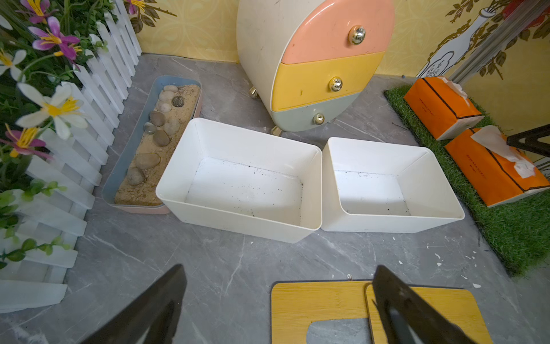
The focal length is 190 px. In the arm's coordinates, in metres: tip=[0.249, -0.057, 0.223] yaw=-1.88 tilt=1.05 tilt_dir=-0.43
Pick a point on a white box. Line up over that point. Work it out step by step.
White box: pixel (386, 188)
Where the gripper would land: (245, 290)
Error right in the image ~ 0.287 m
Error up in the image ~ 0.180 m
Image right, in the arm's axes = (cos(yaw), sin(yaw)) = (cos(-1.88), sin(-1.88)) = (-0.304, -0.953)
Image up, in the arm's axes = (-sin(yaw), cos(yaw)) = (0.953, -0.304)
Move = error right * image right + error up * image up = 0.287 * (-0.304, -0.953) + 0.180 * (0.953, -0.304) = (0.084, -0.328) m
Goal = tip + move = (0.249, -0.057) + (0.084, -0.328) = (0.333, -0.385) m
Distance to move = sqrt(0.084**2 + (-0.328)**2) = 0.339 m
Lined up already (within 0.02 m)? 0.339 >= 0.02, so no
